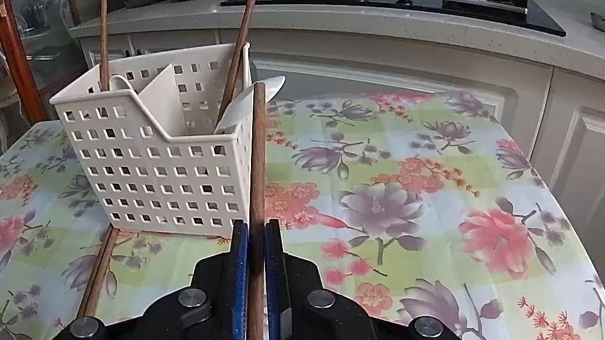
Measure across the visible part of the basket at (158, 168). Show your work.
True size ≈ 16.1 cm
Edge pixels: (142, 55), (170, 232)
Size in pixels = √((170 - 142)² + (232 - 55)²) = 179 px
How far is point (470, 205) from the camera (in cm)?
27.9
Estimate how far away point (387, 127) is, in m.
0.41
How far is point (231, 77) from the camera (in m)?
0.27
